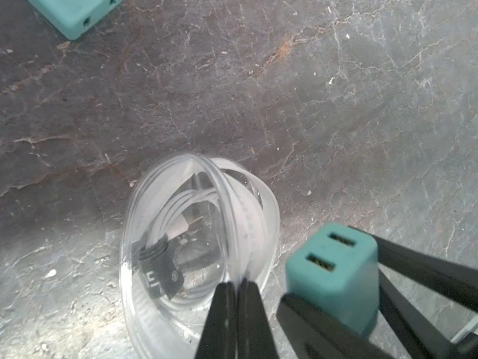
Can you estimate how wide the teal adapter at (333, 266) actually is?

Around 4.0cm.

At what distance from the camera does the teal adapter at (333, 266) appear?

Around 11.2cm.

